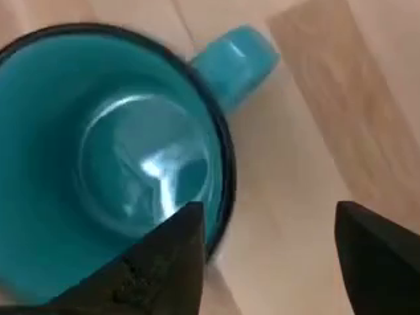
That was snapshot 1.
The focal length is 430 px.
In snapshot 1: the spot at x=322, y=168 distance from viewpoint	25.9 cm
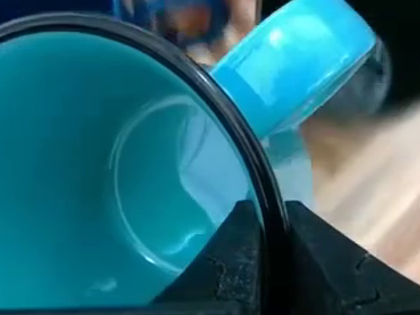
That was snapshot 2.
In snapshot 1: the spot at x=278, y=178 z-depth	26.3 cm
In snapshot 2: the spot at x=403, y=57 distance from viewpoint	33.8 cm
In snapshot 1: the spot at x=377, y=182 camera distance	25.5 cm
